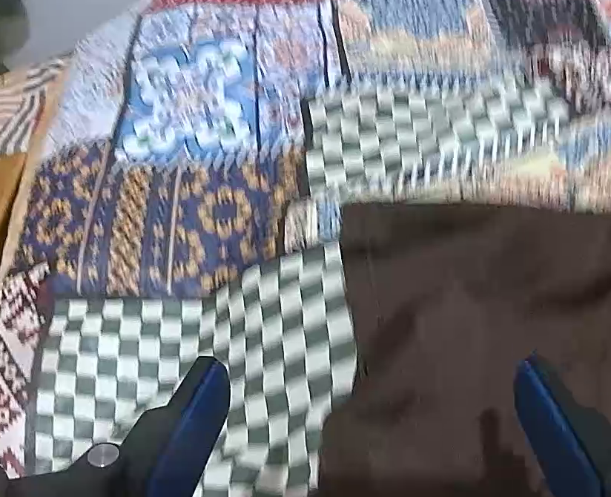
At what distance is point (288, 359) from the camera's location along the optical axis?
24.5 cm

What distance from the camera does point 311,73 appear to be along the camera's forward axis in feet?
1.27

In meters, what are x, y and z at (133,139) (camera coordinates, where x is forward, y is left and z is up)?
(0.393, 0.162, 0.098)

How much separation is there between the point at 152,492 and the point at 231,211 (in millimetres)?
302

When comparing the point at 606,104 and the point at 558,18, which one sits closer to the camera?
the point at 606,104

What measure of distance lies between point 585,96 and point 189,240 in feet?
1.07

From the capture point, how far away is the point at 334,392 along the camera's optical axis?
213mm

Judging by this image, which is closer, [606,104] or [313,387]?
[313,387]

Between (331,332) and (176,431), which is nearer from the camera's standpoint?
(176,431)

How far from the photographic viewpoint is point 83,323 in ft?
0.99

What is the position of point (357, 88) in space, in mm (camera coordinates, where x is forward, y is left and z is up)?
(366, -42, 135)

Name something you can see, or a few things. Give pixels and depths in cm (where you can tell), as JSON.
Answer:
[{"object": "patchwork bedspread", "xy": [238, 136], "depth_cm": 39.1}, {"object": "dark brown garment", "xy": [555, 353]}]

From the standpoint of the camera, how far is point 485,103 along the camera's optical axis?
31.4 centimetres

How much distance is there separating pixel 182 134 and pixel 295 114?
0.349ft

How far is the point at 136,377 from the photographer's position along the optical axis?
291mm

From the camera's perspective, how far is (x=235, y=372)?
0.878 ft

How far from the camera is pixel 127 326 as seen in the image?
0.31 m

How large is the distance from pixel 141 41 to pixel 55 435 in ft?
1.26
